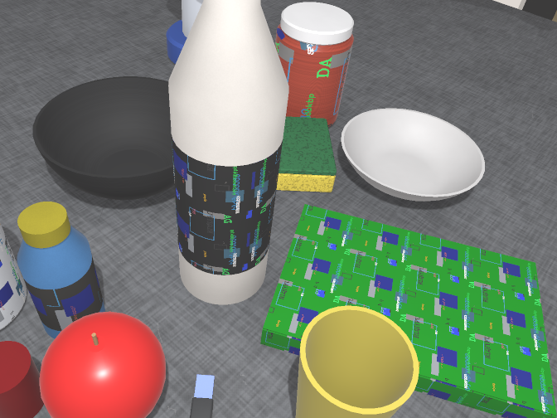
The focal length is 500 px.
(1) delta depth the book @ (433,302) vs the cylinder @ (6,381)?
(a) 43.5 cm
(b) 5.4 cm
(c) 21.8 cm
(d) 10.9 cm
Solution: d
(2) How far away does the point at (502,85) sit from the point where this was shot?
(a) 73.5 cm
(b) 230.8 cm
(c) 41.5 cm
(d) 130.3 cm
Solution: a
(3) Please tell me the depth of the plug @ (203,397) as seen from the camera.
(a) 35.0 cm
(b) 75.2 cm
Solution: a
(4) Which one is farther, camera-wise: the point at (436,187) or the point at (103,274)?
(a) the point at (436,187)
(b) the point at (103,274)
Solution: a
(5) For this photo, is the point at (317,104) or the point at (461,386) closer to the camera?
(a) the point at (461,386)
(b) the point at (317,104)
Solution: a
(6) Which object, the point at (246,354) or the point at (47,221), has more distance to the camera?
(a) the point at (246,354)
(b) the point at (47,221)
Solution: a
